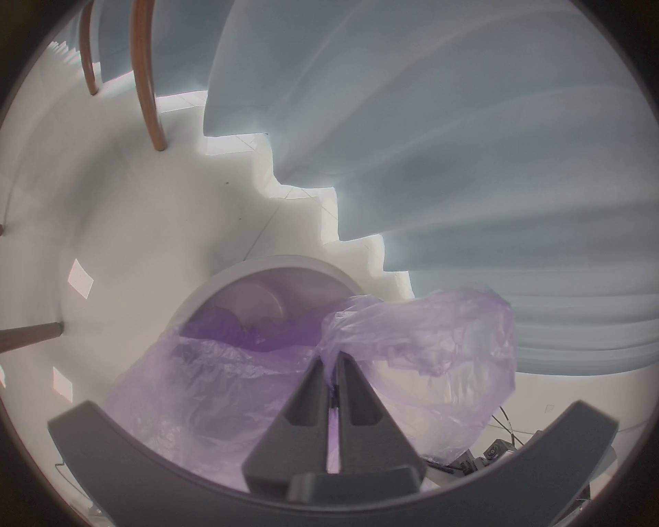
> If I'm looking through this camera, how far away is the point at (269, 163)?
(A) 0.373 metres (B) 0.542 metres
(A)
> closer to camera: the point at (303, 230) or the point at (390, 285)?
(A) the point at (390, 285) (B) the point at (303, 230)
(B)
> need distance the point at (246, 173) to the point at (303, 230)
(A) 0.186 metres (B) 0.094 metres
(A)
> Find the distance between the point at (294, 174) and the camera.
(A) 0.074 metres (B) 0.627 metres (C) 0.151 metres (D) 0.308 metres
(D)
